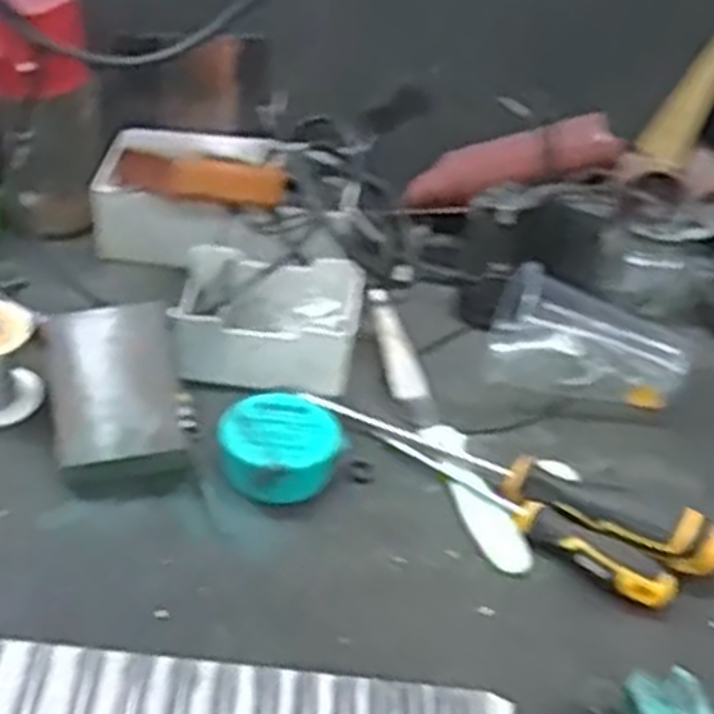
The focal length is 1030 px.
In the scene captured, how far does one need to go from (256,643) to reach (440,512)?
0.438ft

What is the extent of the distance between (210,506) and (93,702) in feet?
0.50

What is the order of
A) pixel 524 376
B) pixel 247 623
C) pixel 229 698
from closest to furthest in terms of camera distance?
1. pixel 229 698
2. pixel 247 623
3. pixel 524 376

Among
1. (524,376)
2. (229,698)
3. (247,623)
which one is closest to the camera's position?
(229,698)

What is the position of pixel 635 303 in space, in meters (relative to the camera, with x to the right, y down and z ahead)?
(0.175, -0.031, 0.713)

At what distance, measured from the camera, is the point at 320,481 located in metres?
0.57

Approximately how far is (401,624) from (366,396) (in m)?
0.18

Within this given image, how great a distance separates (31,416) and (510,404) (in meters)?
0.29

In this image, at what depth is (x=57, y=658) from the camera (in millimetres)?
435

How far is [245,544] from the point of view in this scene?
53.5 cm

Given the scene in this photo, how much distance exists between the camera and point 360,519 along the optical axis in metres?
0.56

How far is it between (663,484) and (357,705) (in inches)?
9.69

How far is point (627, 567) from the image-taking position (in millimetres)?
537

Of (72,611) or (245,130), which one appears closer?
(72,611)

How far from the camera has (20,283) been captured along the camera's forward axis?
2.294 ft

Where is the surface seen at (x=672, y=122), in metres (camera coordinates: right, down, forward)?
(0.197, -0.147, 0.727)

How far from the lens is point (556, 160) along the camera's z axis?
69.2 centimetres

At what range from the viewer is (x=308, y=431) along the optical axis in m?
0.57

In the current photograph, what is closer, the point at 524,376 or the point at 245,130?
the point at 524,376

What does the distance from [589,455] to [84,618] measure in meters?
0.30

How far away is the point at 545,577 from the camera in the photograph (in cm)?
54.2

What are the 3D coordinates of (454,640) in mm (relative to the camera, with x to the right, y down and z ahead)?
(47, 140, 513)
